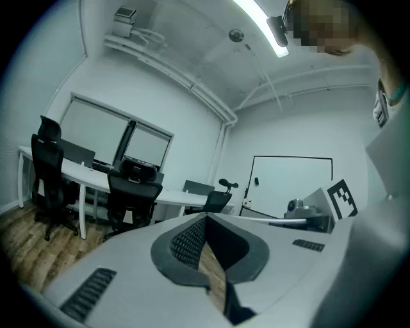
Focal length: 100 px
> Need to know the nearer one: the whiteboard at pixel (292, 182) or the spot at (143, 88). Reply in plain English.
Of the whiteboard at pixel (292, 182) and the spot at (143, 88), nearest the camera position is the whiteboard at pixel (292, 182).
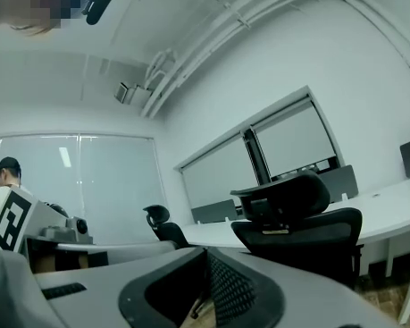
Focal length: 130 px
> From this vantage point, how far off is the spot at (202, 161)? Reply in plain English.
The camera sees the spot at (202, 161) at a depth of 6.6 ft.
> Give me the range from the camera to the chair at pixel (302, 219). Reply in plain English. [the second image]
The chair at pixel (302, 219) has a depth from the camera of 1.0 ft.
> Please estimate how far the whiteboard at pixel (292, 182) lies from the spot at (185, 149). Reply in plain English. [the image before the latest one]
The distance of the whiteboard at pixel (292, 182) from the spot at (185, 149) is about 5.9 ft.
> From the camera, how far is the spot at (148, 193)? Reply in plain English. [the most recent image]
The spot at (148, 193) lies at roughly 6.2 ft from the camera.
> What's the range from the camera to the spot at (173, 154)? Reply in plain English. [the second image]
The spot at (173, 154) has a depth from the camera of 7.6 ft.
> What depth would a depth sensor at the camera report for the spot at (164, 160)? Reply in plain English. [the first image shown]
The distance between the lens and the spot at (164, 160) is 5.5 ft.
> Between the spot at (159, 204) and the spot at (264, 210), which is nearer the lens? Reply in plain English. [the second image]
When the spot at (264, 210) and the spot at (159, 204) are compared by distance to the camera, the closer is the spot at (264, 210).
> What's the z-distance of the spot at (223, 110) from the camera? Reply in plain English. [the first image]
The spot at (223, 110) appears at a camera distance of 6.9 ft.
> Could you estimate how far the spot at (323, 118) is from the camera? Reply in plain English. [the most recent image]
The range from the camera to the spot at (323, 118) is 3.1 ft.
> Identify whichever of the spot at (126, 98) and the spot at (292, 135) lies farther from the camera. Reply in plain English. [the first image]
In terms of distance to the camera, between the spot at (126, 98) and the spot at (292, 135) the larger belongs to the spot at (292, 135).
